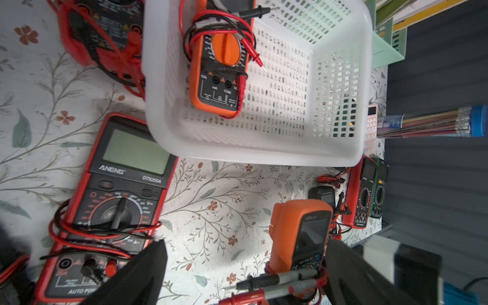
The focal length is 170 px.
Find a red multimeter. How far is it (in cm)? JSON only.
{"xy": [361, 176], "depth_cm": 45.4}
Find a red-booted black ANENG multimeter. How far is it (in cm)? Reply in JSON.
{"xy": [129, 167], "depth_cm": 19.4}
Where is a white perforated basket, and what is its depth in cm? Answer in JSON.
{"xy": [300, 122], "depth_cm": 36.8}
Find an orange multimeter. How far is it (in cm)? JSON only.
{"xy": [300, 218], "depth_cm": 19.2}
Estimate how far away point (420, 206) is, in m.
0.564
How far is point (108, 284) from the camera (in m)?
0.067
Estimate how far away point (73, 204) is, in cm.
17.0
